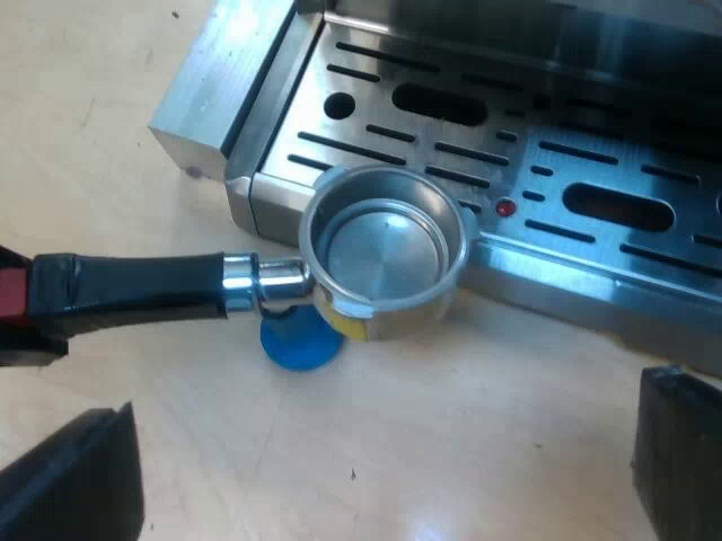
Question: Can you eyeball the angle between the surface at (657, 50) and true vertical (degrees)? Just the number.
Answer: 2

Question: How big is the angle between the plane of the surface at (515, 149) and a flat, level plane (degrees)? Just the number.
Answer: 2

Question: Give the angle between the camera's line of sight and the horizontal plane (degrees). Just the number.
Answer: 68

